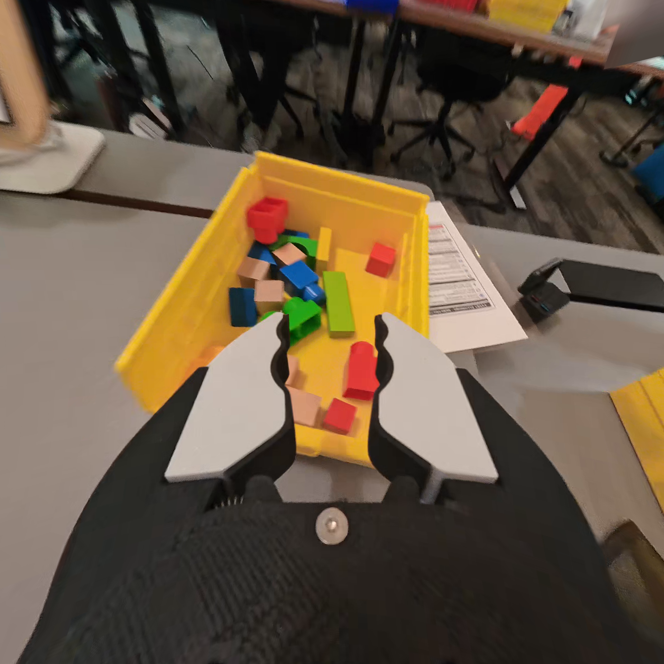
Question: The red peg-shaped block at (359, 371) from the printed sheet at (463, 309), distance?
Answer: About 0.201 meters apart.

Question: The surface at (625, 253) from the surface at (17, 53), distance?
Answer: About 1.037 meters apart.

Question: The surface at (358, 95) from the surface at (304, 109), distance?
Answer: About 0.637 meters apart.

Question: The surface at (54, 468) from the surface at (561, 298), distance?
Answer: About 0.666 meters apart.

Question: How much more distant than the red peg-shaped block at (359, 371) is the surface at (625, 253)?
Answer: That's about 0.358 meters.

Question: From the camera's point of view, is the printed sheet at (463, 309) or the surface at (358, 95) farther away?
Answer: Looks like the surface at (358, 95).

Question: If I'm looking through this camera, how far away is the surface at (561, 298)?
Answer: 0.454 meters or so.

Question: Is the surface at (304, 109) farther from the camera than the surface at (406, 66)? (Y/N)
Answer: N

